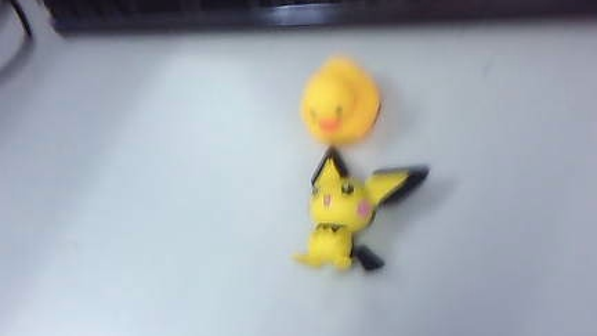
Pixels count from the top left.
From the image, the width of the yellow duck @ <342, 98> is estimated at 4.2 cm.
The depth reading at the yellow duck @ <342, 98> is 31.7 cm.
